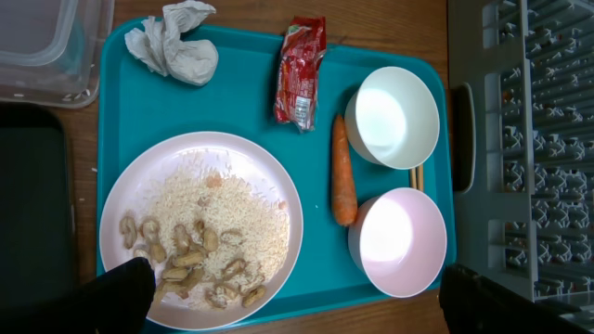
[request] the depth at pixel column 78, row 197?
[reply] 268 mm
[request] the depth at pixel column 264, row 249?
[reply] 316 mm
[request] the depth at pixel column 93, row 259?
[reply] 268 mm
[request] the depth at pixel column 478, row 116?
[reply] 401 mm
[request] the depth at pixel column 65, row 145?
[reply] 263 mm
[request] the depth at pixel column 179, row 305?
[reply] 285 mm
